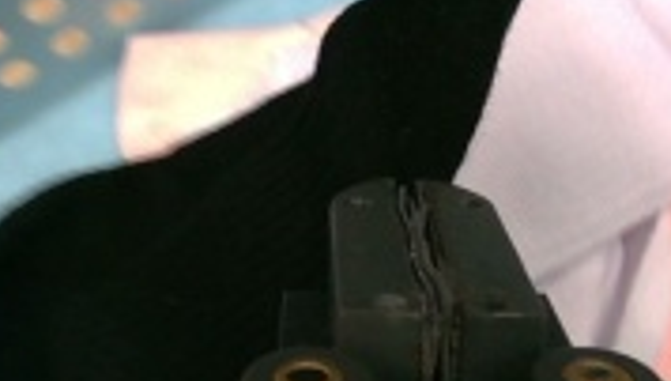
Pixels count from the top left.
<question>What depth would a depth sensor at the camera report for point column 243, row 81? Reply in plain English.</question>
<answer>It's about 204 mm away.</answer>
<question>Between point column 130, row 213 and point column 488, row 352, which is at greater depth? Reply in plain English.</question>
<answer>Point column 130, row 213 is farther.</answer>
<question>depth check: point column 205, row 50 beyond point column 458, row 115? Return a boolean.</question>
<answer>true</answer>
